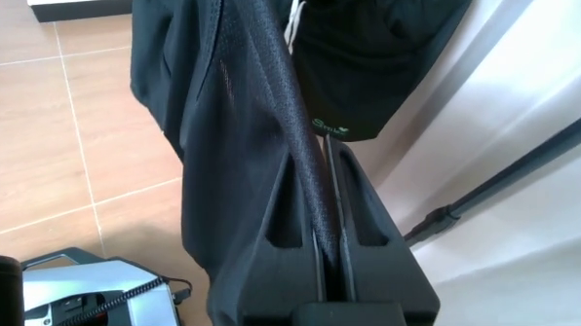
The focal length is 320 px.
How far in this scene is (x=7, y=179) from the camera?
1130 mm

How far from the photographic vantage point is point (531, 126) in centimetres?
52.6

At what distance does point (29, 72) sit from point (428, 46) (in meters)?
1.64

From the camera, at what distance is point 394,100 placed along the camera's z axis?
0.63 metres

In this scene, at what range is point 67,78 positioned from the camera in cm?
141.3

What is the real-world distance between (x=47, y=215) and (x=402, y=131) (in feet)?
3.95

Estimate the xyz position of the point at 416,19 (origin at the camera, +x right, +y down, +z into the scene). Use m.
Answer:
(0.202, -0.229, 0.499)

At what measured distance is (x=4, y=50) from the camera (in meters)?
1.41

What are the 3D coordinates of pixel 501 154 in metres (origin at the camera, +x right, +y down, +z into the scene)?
(0.403, -0.017, 0.594)

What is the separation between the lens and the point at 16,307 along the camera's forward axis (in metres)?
0.34

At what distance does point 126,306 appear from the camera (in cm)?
84.4

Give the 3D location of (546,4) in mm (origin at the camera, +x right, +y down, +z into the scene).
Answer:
(349, -217, 421)

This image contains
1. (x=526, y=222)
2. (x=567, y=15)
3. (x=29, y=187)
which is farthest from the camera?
(x=29, y=187)

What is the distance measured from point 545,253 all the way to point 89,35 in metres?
1.97

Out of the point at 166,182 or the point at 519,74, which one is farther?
the point at 166,182

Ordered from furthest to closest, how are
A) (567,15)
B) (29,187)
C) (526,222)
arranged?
(29,187) > (526,222) > (567,15)

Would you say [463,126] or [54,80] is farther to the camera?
[54,80]

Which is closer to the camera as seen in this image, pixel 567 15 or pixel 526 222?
pixel 567 15

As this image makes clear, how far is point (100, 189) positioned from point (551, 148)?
132.6 cm

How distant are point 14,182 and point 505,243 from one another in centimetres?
153.0

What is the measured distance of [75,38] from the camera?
154.4 cm

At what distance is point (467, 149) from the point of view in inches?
25.05

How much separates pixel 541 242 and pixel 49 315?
1107mm
